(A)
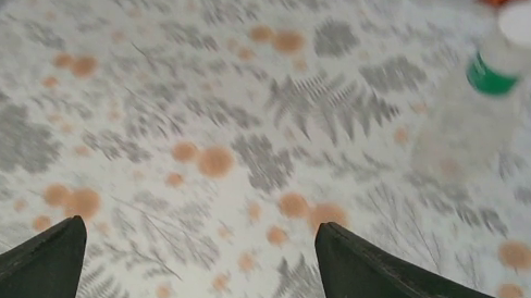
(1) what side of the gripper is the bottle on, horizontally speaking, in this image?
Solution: Right.
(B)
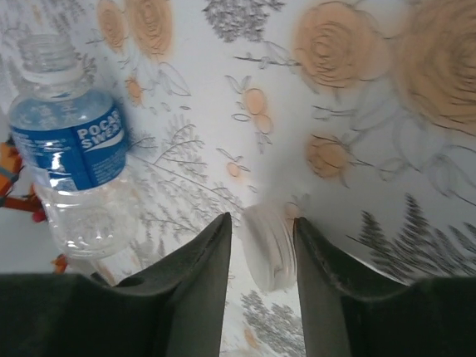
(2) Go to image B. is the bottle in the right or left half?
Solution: Left.
